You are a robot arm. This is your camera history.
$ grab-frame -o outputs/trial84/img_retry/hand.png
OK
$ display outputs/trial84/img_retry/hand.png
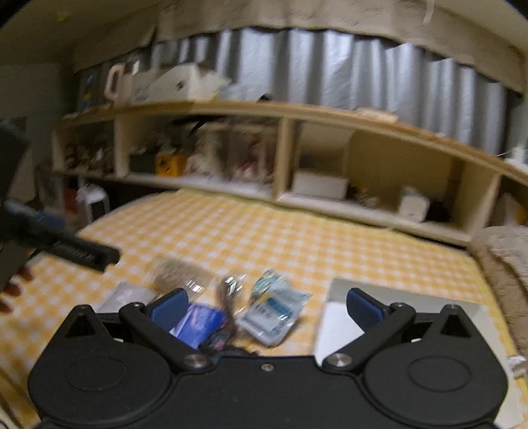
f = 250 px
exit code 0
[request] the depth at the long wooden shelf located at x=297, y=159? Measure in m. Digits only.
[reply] 0.802
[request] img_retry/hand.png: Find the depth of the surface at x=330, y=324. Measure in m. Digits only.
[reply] 0.367
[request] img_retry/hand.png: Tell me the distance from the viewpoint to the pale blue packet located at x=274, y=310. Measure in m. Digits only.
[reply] 0.347
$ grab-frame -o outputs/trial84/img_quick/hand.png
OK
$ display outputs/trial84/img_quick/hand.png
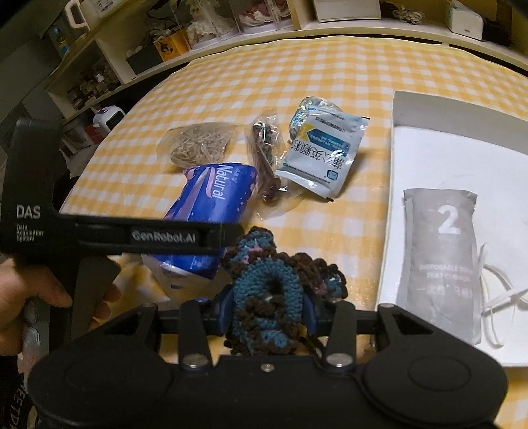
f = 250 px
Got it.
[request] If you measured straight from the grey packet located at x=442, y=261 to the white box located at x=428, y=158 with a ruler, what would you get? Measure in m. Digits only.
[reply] 0.134
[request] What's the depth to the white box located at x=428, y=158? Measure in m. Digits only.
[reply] 0.225
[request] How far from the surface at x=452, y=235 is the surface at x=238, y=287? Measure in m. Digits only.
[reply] 0.168
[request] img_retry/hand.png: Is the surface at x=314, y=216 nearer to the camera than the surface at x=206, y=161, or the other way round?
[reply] surface at x=314, y=216
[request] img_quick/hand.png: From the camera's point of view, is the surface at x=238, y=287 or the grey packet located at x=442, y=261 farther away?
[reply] grey packet located at x=442, y=261
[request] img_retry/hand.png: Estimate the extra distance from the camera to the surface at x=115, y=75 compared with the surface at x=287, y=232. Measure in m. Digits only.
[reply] 0.104
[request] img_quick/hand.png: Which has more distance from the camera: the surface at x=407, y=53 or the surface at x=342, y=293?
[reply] surface at x=407, y=53
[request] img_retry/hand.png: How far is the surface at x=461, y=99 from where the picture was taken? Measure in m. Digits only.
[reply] 0.665
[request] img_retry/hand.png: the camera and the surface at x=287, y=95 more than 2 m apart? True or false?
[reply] false
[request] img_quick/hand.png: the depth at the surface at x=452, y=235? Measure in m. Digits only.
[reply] 0.157
